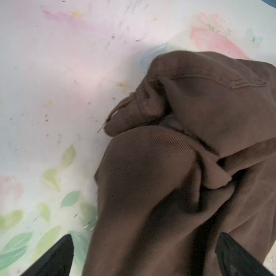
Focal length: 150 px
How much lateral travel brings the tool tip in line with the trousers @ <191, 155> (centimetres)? Approximately 5 cm right.
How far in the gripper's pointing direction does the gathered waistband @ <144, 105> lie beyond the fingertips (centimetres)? That'd be 12 cm.
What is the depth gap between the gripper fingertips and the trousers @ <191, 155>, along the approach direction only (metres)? Looks like 0.07 m.
